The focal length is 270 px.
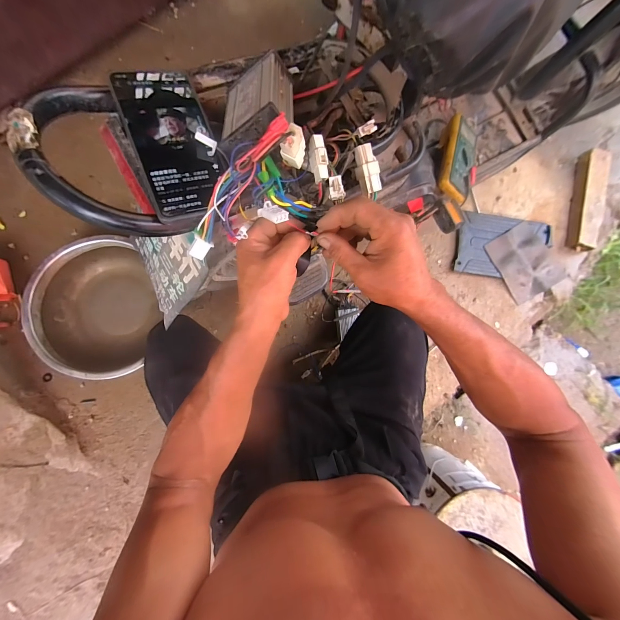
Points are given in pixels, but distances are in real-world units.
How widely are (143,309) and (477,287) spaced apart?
1.110m

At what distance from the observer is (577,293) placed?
1.298m

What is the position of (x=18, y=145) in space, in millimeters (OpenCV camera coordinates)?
(-225, -127, 211)

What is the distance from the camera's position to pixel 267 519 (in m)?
0.313

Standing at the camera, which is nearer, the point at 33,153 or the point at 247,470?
the point at 33,153

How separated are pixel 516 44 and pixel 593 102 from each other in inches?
43.99

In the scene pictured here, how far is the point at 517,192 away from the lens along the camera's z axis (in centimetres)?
101.6

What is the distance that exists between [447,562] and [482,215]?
1.027 m

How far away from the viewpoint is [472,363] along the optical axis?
0.311 m

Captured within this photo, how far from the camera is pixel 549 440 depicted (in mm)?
288

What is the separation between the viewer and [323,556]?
235 millimetres

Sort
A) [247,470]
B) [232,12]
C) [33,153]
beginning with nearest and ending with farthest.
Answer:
[33,153] < [247,470] < [232,12]

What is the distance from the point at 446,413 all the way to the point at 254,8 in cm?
167.5

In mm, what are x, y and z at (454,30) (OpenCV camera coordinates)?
(106, -206, 201)

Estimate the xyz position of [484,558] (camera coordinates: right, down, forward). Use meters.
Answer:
(0.153, 0.218, 0.240)

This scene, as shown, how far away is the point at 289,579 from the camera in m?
0.213

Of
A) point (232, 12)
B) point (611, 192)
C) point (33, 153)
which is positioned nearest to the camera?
point (33, 153)

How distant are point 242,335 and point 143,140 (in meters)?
0.209

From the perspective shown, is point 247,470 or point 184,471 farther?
point 247,470

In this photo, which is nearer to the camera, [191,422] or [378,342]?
[191,422]

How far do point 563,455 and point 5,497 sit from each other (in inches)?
48.28

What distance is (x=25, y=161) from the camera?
0.695 feet

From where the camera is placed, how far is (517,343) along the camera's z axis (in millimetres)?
1004
